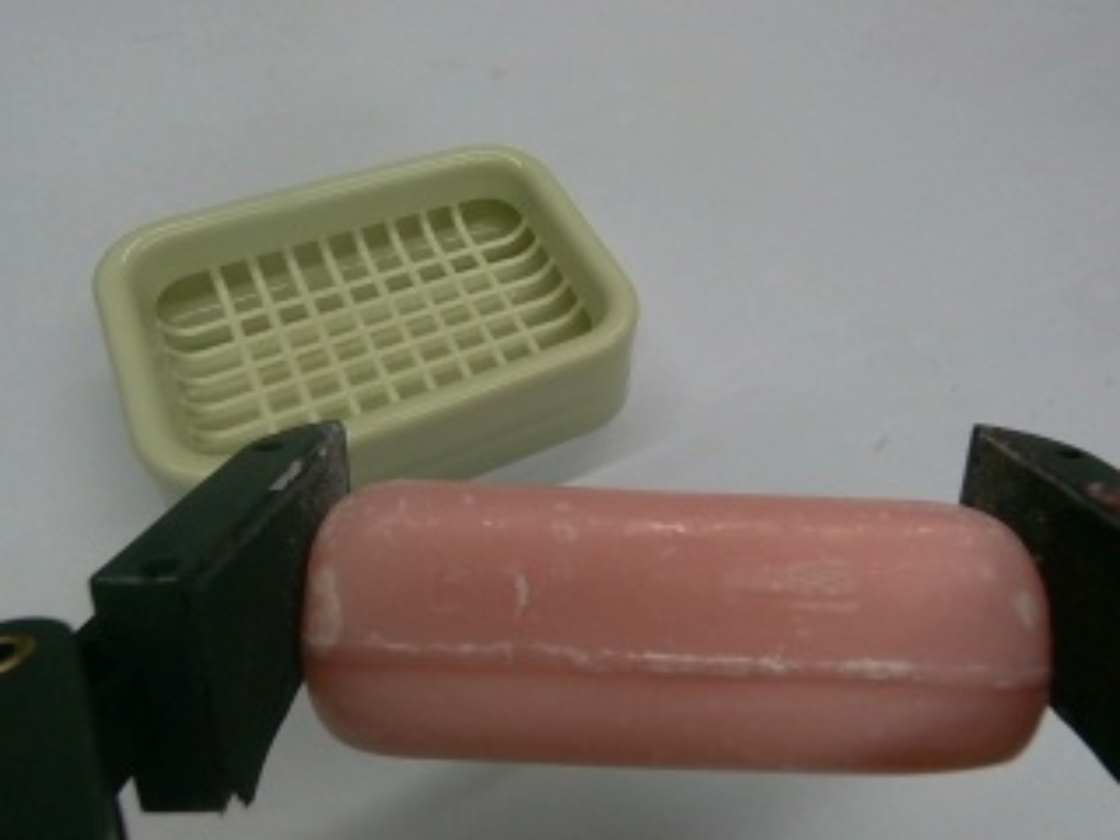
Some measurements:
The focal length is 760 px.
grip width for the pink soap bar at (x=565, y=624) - 2.5 cm
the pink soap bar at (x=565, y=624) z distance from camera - 6.8 cm
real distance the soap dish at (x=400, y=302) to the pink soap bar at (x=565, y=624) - 15.6 cm
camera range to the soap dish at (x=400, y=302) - 20.8 cm
